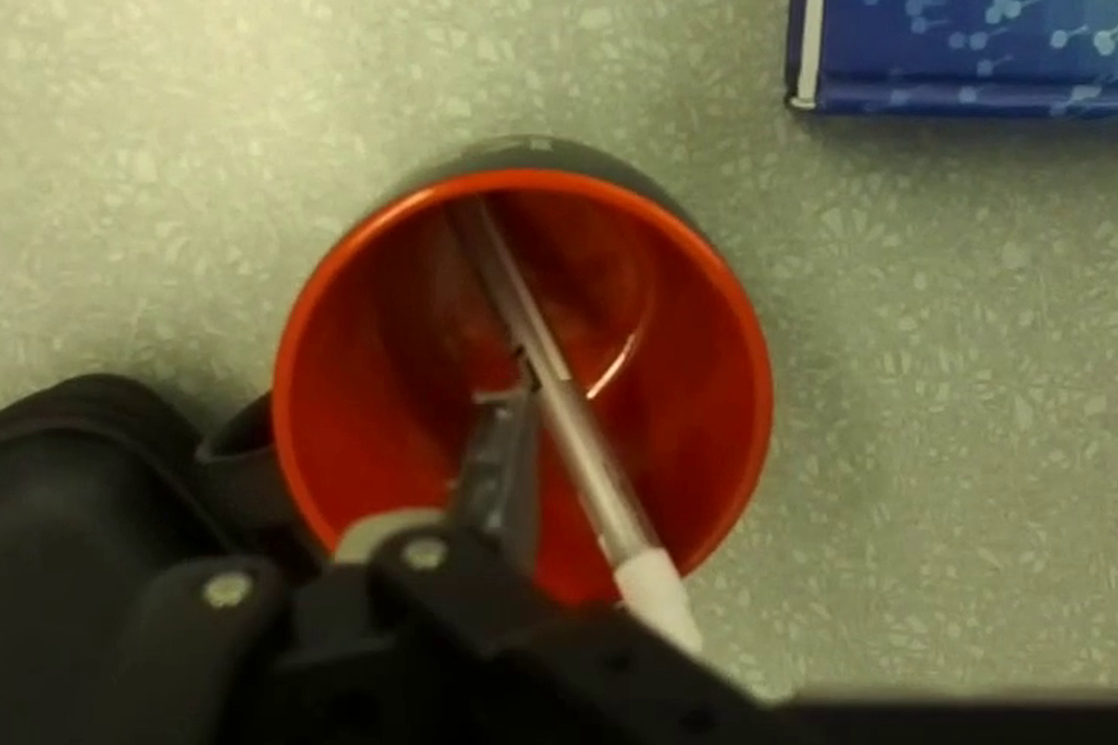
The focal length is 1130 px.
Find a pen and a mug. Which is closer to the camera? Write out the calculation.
Pen: at (588, 452), depth: about 22.0 cm
Mug: at (764, 386), depth: about 19.9 cm
Comparison: 19.9 < 22.0
Closer to the camera: mug
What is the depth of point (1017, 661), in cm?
31.9
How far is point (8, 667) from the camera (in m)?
0.243
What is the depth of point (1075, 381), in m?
0.295
